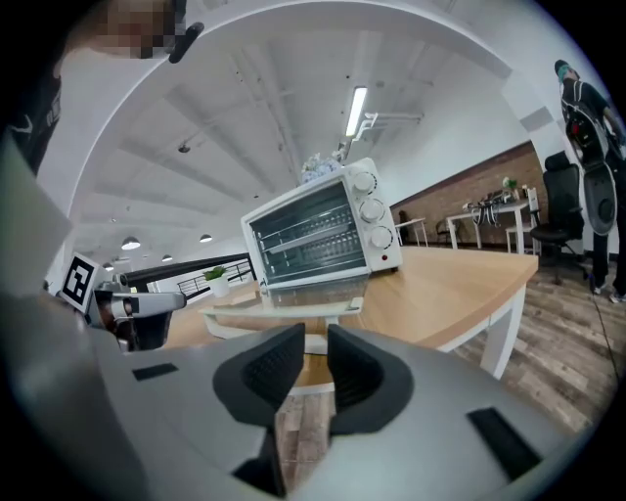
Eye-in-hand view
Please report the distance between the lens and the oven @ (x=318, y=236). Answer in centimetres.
I'd say 38 cm.

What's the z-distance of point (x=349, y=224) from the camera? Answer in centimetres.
About 34 cm from the camera.

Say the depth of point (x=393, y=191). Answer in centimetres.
About 423 cm from the camera.

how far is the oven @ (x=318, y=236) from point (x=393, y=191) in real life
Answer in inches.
They're about 195 in apart.

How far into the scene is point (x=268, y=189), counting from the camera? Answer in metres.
Roughly 5.47 m from the viewpoint.

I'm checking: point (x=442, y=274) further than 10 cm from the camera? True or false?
True.

